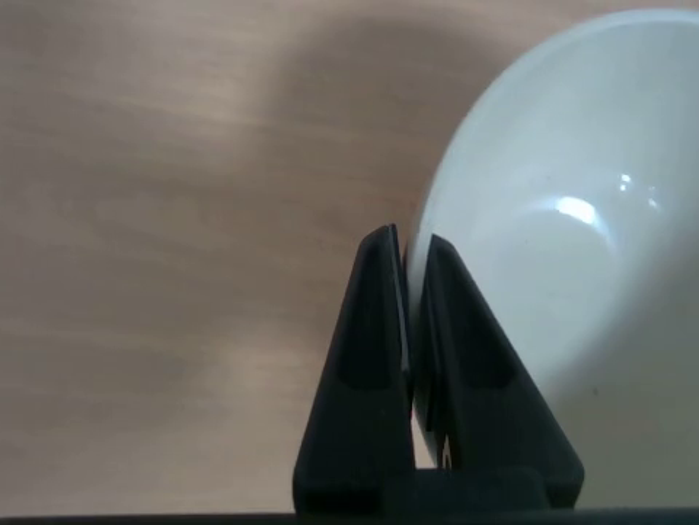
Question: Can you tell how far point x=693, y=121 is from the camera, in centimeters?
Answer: Maybe 13.7 cm.

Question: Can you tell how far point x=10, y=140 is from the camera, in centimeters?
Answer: Maybe 14.3 cm.

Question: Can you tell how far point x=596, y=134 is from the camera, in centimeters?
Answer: Maybe 14.5 cm.

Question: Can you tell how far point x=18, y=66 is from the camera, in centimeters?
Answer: Maybe 15.0 cm.

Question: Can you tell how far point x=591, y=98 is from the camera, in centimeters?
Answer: Maybe 13.4 cm.

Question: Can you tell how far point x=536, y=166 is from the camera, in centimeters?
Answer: Maybe 15.0 cm.

